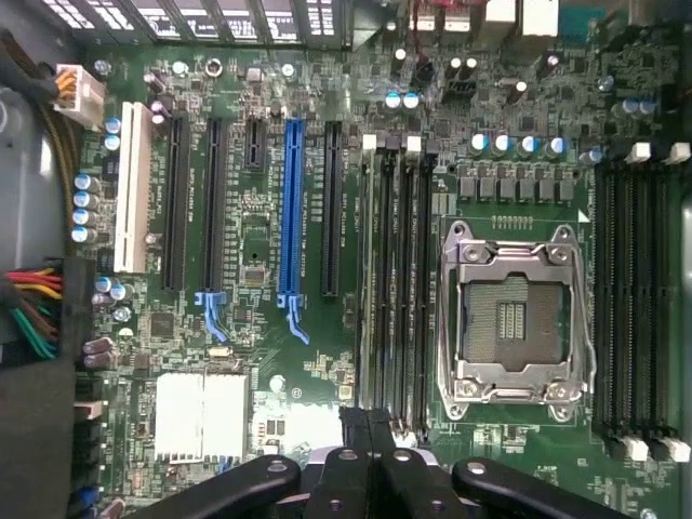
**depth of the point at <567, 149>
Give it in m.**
0.225m from the camera.

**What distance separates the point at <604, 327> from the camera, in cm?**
Its depth is about 21.9cm.

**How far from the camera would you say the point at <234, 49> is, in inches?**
Its depth is about 9.0in.

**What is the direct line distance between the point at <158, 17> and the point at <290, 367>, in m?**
It comes to 0.185m.

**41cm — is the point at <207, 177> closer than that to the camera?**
Yes.

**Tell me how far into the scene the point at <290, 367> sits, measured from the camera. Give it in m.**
Approximately 0.221m.

